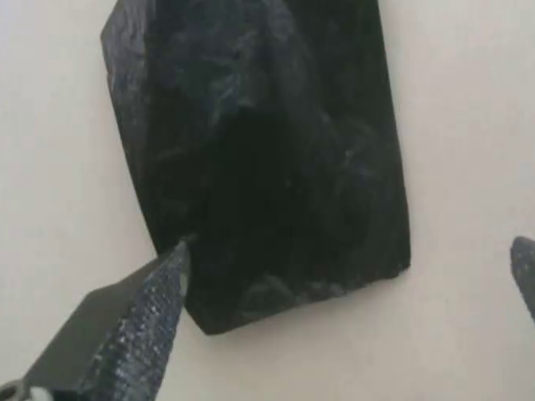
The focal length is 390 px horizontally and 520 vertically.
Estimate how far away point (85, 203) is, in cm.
46.9
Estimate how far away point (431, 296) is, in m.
0.490
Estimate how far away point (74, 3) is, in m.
0.386
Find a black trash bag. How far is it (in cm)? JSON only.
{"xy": [247, 62], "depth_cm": 38.1}
